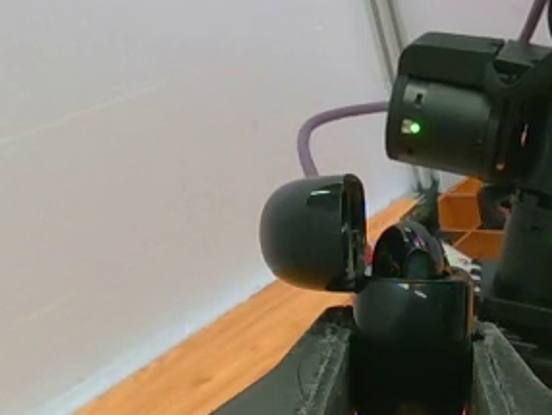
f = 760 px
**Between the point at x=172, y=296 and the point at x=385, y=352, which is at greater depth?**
point at x=172, y=296

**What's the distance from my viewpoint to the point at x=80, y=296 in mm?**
746

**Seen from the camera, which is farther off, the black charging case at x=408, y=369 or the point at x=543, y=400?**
black charging case at x=408, y=369

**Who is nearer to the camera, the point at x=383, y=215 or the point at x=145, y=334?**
point at x=145, y=334

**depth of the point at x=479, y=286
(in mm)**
393

